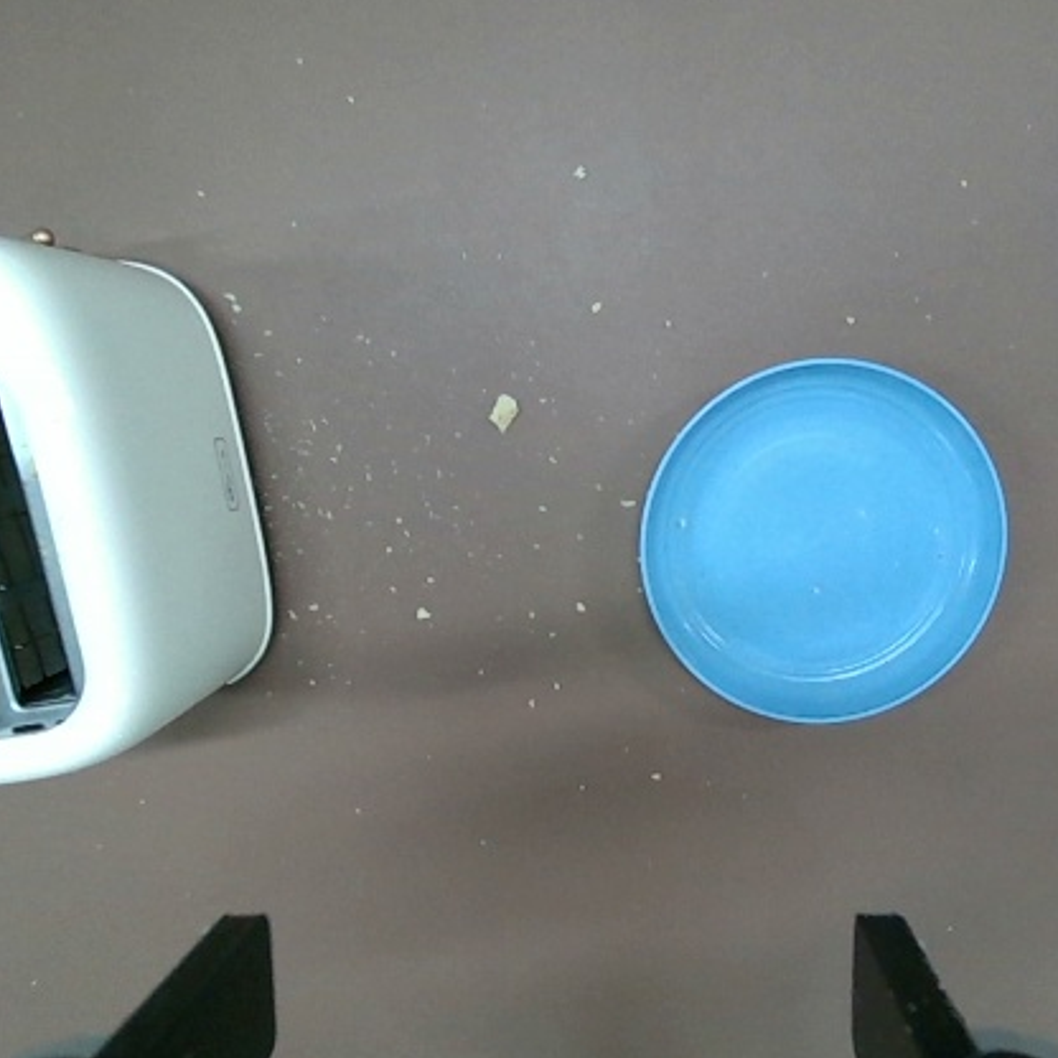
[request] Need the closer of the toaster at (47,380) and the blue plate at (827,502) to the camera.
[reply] toaster
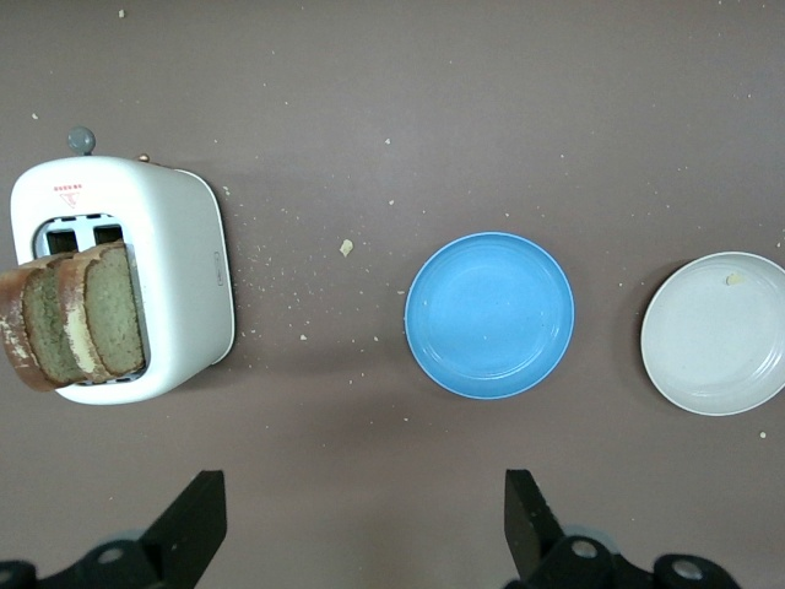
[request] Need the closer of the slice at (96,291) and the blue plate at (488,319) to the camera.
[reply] slice
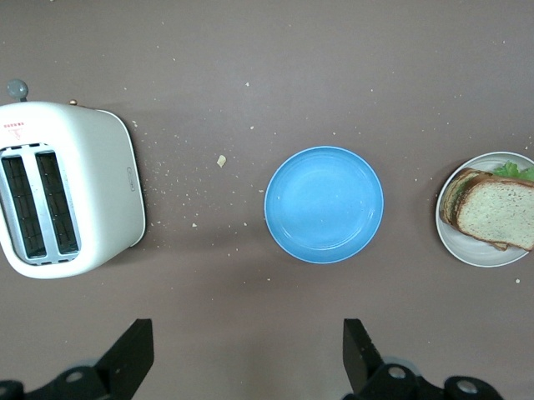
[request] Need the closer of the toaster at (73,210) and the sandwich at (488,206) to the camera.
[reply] toaster
